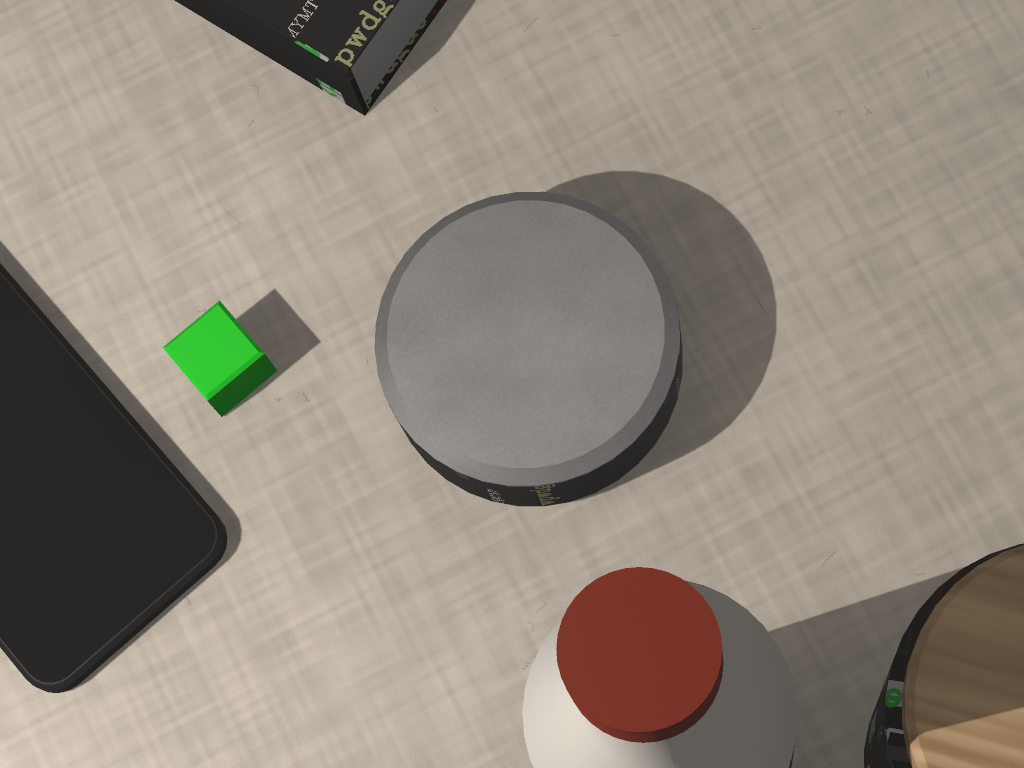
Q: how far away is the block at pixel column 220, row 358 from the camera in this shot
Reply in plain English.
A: The block at pixel column 220, row 358 sits about 67.0 centimeters away.
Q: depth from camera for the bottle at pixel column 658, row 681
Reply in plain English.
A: Looks like 42.4 centimeters.
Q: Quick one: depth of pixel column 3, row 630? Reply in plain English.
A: 66.9 centimeters, roughly.
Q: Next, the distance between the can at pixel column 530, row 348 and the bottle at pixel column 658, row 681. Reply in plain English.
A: Around 23.3 centimeters.
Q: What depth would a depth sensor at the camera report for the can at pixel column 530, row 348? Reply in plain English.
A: Around 64.7 centimeters.
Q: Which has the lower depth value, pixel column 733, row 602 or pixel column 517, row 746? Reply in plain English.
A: I'd say pixel column 733, row 602.
